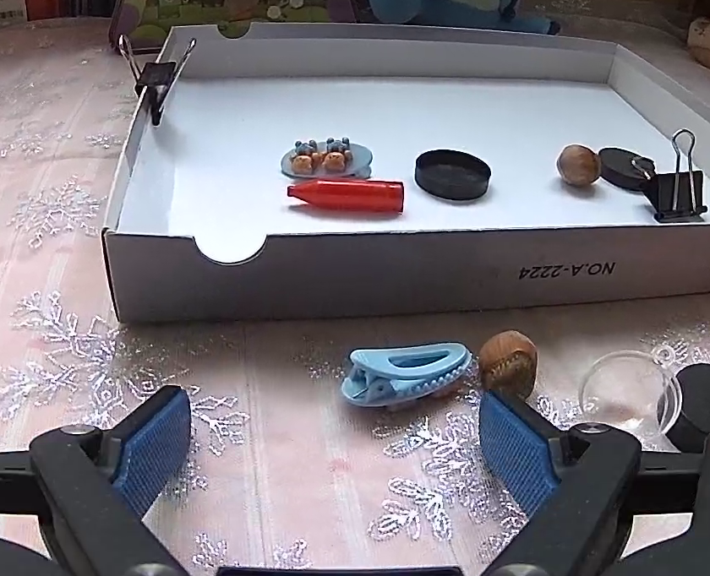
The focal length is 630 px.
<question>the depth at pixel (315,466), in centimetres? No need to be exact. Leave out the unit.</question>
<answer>16</answer>
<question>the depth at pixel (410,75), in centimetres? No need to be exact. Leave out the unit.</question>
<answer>38</answer>
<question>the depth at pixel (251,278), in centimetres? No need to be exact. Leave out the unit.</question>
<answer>18</answer>
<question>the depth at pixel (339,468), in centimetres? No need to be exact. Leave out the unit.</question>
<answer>16</answer>
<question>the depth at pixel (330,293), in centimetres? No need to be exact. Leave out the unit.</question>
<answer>19</answer>
